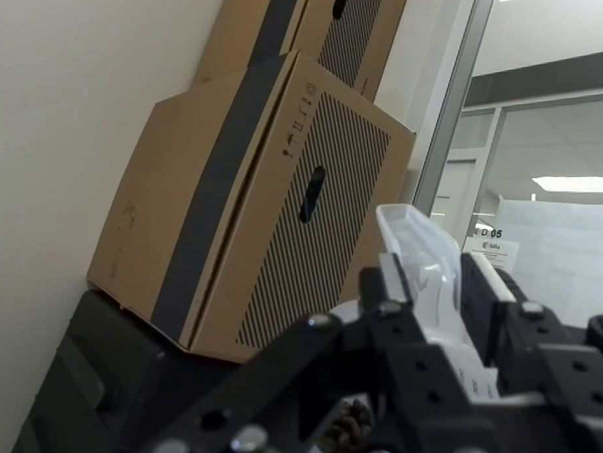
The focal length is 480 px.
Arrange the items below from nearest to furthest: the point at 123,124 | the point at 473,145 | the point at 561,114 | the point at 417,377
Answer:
1. the point at 417,377
2. the point at 123,124
3. the point at 561,114
4. the point at 473,145

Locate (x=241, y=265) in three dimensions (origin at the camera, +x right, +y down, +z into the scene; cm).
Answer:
(-9.2, 6.0, 76.3)

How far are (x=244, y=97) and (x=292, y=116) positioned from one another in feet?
0.348

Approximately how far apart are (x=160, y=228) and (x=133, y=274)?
109 millimetres

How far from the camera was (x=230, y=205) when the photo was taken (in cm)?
75.3

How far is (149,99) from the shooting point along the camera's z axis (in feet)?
3.799

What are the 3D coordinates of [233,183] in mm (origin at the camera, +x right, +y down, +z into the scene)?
(-104, -67, 759)

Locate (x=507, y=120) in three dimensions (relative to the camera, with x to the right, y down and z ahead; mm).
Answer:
(1287, -665, 2931)

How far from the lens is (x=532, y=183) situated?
8.738 feet

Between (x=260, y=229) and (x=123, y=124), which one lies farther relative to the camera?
(x=123, y=124)

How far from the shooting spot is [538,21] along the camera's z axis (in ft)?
8.654

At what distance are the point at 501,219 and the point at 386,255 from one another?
2.835 meters

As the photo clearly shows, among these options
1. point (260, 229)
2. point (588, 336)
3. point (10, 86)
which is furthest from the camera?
point (10, 86)

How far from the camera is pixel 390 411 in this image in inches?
4.02

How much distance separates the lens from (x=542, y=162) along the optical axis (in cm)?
265.8

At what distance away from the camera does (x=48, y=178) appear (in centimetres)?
107.5

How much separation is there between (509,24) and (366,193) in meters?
2.455

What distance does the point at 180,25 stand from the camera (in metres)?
1.166

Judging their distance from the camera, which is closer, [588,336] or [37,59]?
[588,336]

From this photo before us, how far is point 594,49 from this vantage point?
2327 millimetres

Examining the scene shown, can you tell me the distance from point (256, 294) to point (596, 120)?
245.4 cm

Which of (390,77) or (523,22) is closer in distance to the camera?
(390,77)

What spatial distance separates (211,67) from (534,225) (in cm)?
210.3
